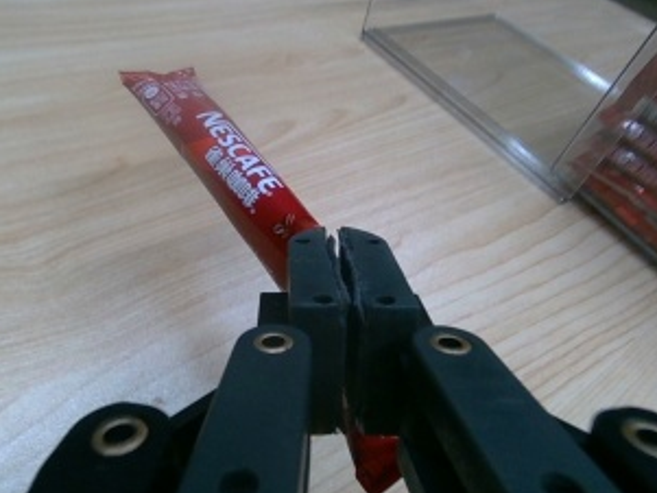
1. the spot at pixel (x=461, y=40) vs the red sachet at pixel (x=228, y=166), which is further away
The spot at pixel (x=461, y=40), it's more distant.
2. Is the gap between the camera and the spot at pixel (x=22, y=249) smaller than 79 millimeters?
No.
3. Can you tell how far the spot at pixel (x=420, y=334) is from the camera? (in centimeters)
About 7.6 centimeters.
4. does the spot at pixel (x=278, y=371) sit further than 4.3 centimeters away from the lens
Yes.
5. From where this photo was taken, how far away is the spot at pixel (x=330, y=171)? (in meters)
I'd say 0.237 meters.
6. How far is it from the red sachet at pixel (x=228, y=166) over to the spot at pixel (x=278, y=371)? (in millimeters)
Estimated: 91 millimeters.
